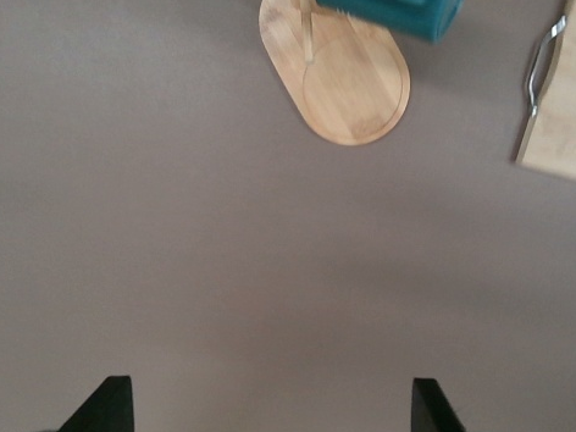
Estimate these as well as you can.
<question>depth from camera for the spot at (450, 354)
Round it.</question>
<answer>65cm, roughly.</answer>
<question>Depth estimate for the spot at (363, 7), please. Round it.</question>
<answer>It's roughly 35cm from the lens.</answer>
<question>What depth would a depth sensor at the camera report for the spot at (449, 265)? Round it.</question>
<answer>Looks like 62cm.</answer>
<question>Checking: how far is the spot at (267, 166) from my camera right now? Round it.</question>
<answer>Somewhere near 60cm.</answer>
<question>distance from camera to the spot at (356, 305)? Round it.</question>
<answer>Depth: 63cm.</answer>
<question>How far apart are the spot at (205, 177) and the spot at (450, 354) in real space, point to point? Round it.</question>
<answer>About 41cm apart.</answer>
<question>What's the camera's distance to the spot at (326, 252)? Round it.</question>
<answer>It's 62cm away.</answer>
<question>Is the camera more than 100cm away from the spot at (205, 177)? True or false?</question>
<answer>false</answer>
